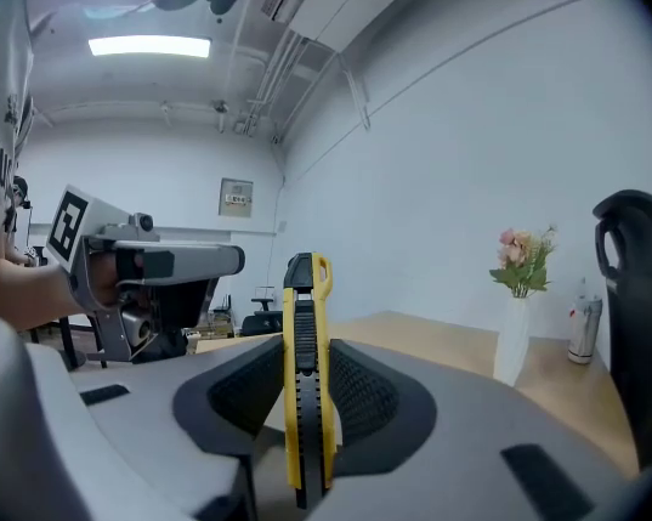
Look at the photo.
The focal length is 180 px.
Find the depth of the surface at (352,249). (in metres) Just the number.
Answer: 1.418
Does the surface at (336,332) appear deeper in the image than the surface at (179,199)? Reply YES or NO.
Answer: NO.
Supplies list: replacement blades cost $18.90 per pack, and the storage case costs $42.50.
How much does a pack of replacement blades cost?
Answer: A pack of replacement blades costs $18.90.
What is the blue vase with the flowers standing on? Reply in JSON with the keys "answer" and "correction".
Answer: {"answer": "a wooden tabletop", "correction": "the vase is white, not blue"}
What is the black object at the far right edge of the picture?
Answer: It looks like the back of a black chair.
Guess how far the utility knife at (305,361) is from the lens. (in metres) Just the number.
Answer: 0.103
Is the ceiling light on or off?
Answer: Switched on
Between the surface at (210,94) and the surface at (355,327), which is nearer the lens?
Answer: surface at (355,327)
